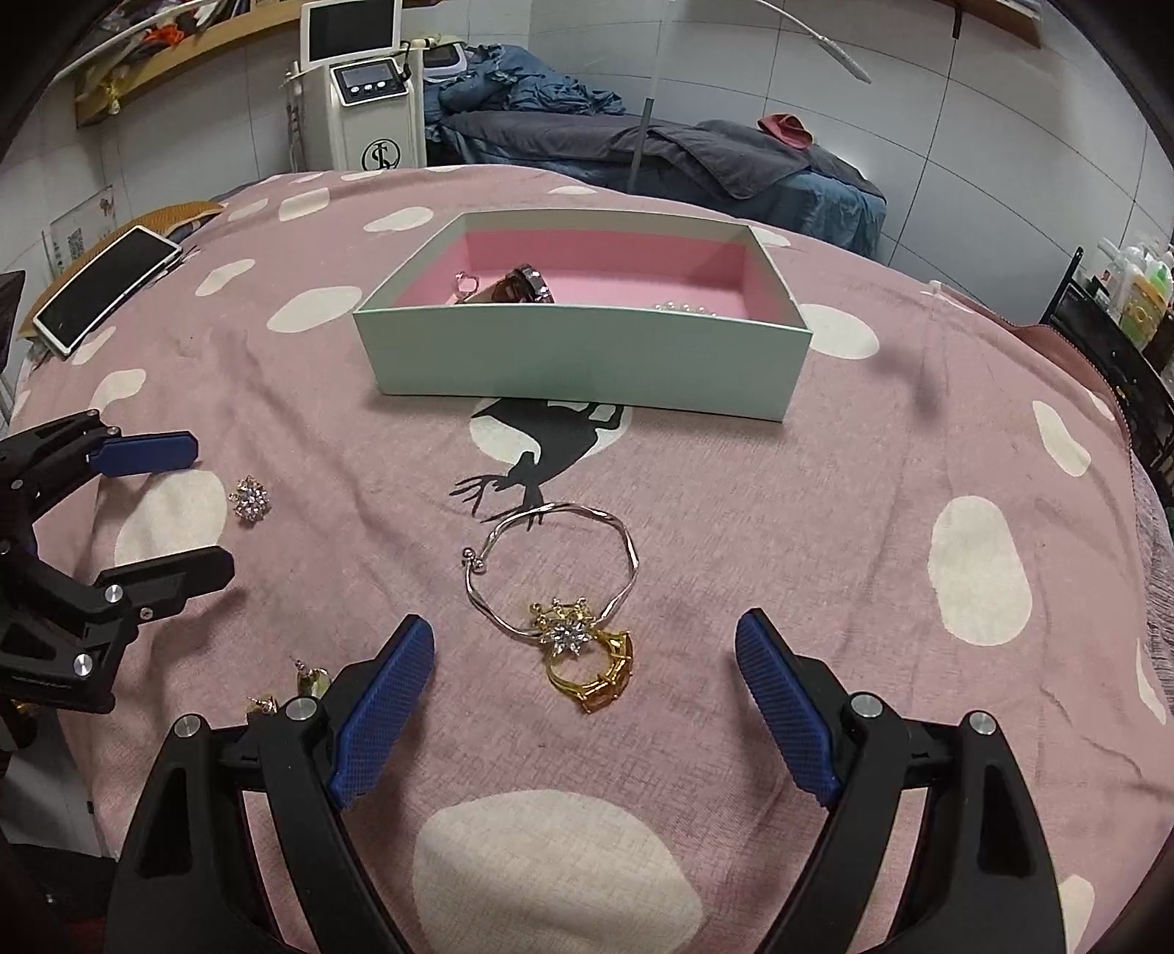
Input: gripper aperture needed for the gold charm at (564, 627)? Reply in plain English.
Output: I'd put it at 0.025 m.
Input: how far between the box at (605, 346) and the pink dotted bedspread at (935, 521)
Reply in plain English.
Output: 0.157 m
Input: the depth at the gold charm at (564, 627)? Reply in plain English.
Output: 0.124 m, roughly.
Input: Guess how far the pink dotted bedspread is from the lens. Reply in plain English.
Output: Its depth is about 0.145 m.
